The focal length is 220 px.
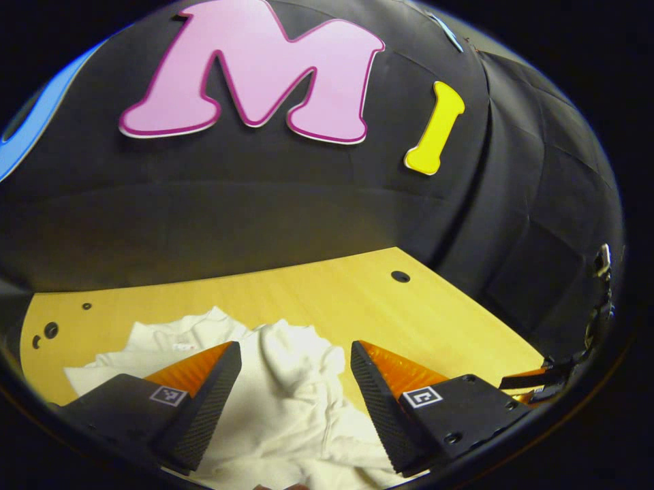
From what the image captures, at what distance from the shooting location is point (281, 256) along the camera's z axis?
0.45 meters

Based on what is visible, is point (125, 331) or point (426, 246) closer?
point (125, 331)

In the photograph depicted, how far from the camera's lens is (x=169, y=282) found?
345mm

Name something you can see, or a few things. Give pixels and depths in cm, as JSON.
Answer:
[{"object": "sleeve", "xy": [300, 354], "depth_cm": 29.7}, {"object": "garment", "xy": [285, 402], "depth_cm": 21.5}]

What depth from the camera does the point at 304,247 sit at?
1.507 ft

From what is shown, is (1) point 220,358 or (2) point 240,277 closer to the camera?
(1) point 220,358

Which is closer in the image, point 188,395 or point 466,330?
point 188,395

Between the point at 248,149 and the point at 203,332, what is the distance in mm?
324

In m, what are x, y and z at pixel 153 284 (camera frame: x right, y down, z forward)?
(-0.339, 0.088, 0.324)

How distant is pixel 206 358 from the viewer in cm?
9.7

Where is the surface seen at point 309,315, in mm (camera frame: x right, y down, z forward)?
(-30, 150, 387)

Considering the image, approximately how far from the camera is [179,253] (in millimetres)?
313

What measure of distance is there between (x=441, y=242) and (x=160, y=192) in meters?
0.91

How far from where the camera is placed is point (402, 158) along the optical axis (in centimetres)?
42.1

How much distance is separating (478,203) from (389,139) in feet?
1.73

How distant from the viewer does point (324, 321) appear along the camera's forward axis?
38.0 centimetres

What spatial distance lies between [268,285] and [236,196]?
227 mm

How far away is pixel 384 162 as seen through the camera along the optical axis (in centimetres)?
40.3
